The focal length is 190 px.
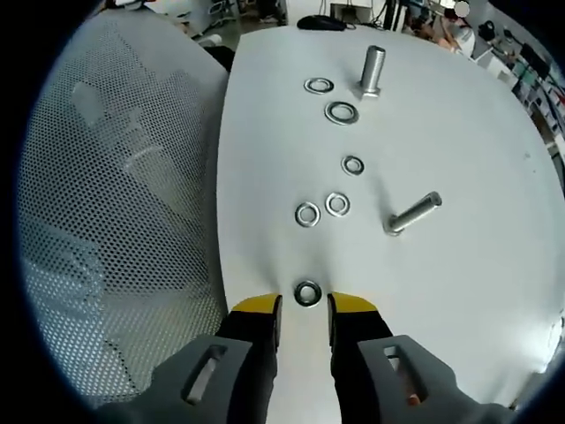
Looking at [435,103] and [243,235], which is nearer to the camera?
[243,235]

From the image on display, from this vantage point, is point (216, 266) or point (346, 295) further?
point (216, 266)

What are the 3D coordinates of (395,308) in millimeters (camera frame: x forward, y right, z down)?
(116, 78, 76)

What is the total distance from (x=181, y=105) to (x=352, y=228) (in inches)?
9.29

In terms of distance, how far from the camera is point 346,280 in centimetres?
12.8

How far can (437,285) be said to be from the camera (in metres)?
0.12

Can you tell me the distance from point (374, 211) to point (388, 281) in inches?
2.23

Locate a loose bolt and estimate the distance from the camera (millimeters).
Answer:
(412, 214), 98 millimeters

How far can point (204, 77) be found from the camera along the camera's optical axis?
0.20 m

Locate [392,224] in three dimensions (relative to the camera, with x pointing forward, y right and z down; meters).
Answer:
(0.130, 0.074, 0.010)

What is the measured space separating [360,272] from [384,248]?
2.7 cm

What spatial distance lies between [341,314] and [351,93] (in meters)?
0.22

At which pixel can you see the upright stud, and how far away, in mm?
[372,71], 142 mm

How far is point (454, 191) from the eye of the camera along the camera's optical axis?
13.9 cm

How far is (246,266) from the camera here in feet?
0.45

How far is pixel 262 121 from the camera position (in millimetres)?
178

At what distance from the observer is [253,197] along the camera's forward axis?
0.15 metres

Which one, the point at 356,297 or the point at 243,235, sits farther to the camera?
the point at 243,235

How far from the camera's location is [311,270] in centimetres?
13.2
